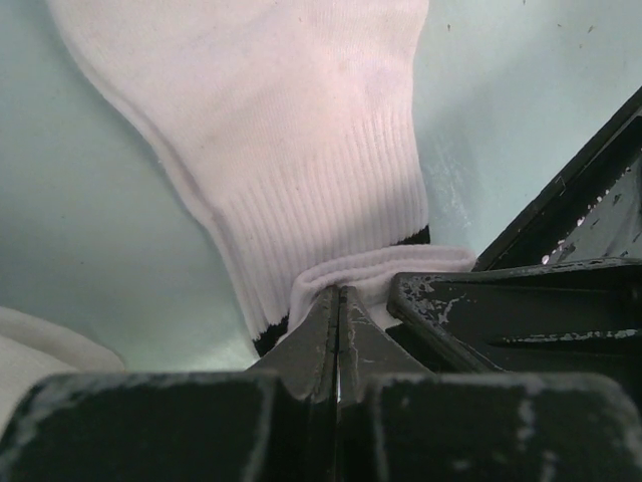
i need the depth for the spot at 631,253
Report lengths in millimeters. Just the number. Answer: 287
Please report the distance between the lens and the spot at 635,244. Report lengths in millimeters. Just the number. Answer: 285
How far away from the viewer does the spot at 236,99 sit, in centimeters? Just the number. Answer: 11.6
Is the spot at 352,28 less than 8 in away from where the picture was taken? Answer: Yes
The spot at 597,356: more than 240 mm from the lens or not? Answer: No
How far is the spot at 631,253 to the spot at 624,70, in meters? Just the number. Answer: 0.134
